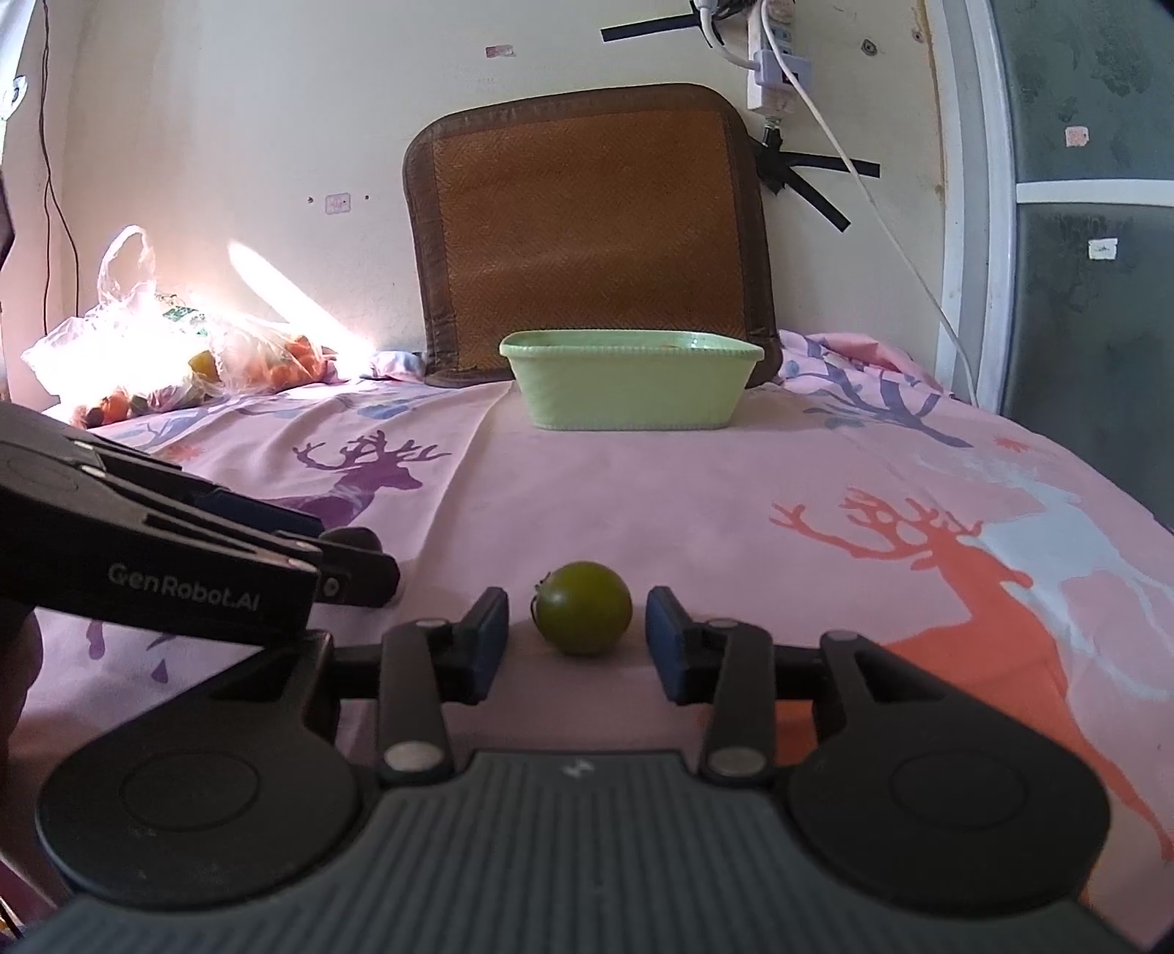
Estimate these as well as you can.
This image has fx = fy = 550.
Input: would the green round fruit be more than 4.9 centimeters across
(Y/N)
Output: N
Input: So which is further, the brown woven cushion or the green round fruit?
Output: the brown woven cushion
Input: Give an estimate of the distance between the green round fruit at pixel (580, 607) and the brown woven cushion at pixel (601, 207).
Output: 51.5 centimeters
